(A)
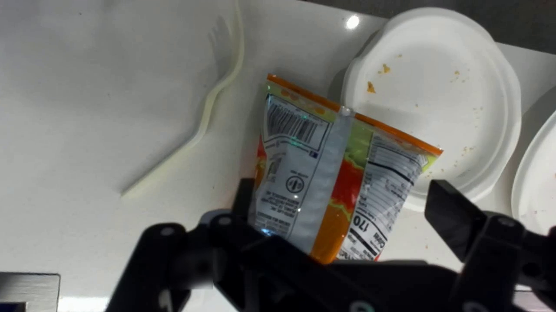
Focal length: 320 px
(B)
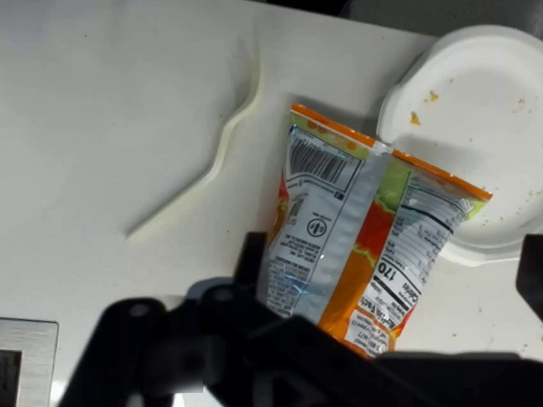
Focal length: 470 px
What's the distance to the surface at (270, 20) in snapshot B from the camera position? 28.1 cm.
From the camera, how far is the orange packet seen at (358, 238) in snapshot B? 22.5 cm.
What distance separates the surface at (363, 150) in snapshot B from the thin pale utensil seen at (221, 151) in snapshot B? 8.2 cm.
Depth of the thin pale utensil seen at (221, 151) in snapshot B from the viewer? 27.3 cm.
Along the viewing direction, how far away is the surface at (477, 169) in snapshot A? 25.0 cm.
